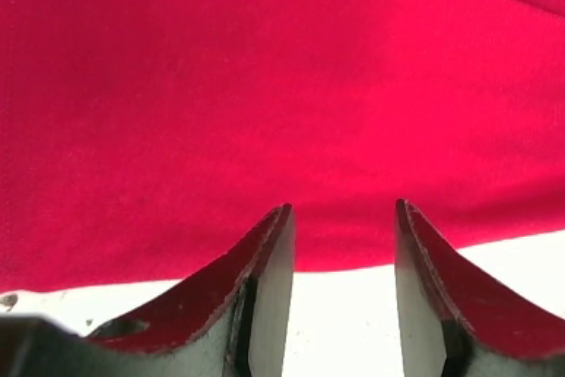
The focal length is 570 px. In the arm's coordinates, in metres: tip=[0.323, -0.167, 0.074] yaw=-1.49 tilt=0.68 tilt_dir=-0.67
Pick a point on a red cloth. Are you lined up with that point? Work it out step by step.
Red cloth: at (511, 10)
Spot straight below the gripper: (253, 137)
Offset right in the picture: about 0.109 m
Offset up in the picture: about 0.035 m
Picture right, in the arm's axes = (cos(yaw), sin(yaw)) = (cos(-1.49), sin(-1.49)) = (0.081, -0.997)
Picture up, in the arm's axes = (-sin(yaw), cos(yaw)) = (0.997, 0.081)
Move = offset right * picture right + offset up * picture up = 0.109 * (0.081, -0.997) + 0.035 * (0.997, 0.081) = (0.044, -0.106) m
Goal = tip + move = (0.323, -0.167) + (0.044, -0.106) = (0.367, -0.273) m
Length of the move = sqrt(0.044^2 + (-0.106)^2) = 0.115 m
Lined up (within 0.02 m)? 0.115 >= 0.02, so no
